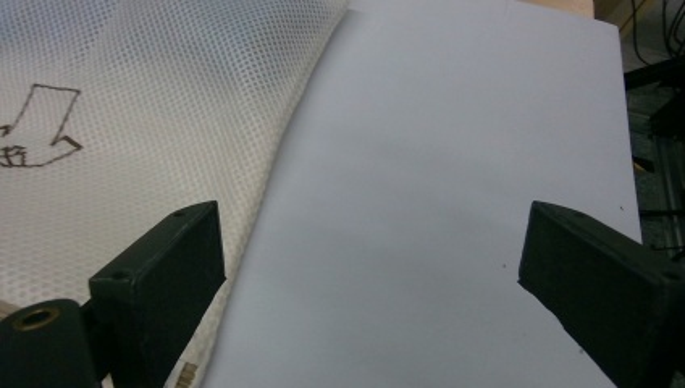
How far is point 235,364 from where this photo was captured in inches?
6.31

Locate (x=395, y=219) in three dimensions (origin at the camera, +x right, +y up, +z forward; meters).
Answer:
(0.031, -0.015, 0.205)

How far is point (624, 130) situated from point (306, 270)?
24.7cm

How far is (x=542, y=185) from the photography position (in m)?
0.22

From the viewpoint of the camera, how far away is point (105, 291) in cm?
6.0

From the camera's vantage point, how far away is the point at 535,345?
17.0cm

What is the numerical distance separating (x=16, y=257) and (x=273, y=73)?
16.9 cm

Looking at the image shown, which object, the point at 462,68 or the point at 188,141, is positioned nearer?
the point at 188,141

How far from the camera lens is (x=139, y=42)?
0.760ft

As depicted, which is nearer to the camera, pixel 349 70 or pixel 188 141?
pixel 188 141

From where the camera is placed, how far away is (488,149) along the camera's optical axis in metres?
0.23

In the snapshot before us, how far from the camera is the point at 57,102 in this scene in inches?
8.57

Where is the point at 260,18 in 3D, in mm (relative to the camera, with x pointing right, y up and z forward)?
(-55, 119, 238)

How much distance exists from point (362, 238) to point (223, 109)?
117 mm

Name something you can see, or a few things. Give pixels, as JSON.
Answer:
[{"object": "mesh", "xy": [147, 136]}]

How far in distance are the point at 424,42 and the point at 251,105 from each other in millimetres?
160

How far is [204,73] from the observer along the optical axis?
0.738 ft
